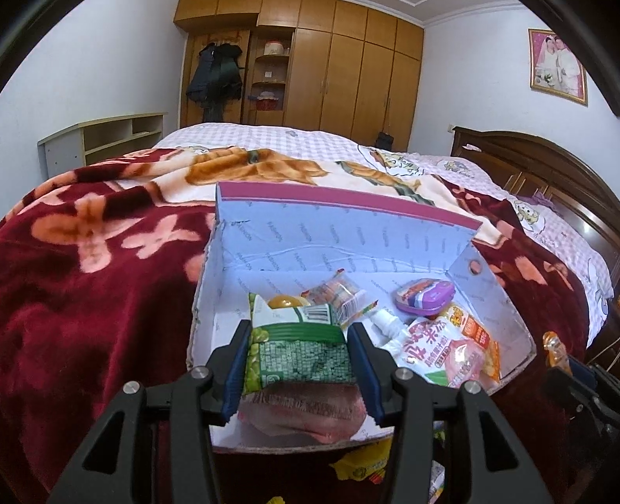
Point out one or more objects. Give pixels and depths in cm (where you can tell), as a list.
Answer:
- wooden headboard (544, 174)
- white-pink pouch (446, 350): 14.9 cm
- green pea snack packet (300, 346): 9.7 cm
- purple case (425, 297): 19.1 cm
- shallow pink-rimmed box (349, 202): 19.3 cm

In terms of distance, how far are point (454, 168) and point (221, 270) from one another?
4.926ft

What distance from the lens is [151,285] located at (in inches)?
6.44

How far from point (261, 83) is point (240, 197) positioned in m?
3.189

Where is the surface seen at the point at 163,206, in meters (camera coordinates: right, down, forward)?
(-0.230, -0.076, 0.325)

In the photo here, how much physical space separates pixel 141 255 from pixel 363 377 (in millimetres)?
227

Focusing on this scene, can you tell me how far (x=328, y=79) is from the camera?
7.318ft

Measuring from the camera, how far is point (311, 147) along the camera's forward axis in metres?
0.808

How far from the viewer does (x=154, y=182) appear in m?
0.318

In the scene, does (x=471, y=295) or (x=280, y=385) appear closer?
(x=280, y=385)

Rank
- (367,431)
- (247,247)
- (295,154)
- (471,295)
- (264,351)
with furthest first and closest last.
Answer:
(295,154) > (471,295) > (247,247) > (367,431) > (264,351)

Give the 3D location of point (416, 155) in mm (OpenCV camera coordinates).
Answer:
(791, -722, 1561)

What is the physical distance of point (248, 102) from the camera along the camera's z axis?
8.608 ft

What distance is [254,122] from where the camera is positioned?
2656 millimetres

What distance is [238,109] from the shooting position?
2663mm

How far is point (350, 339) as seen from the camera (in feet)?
0.347

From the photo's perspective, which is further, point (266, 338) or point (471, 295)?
point (471, 295)

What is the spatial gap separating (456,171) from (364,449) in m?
1.441
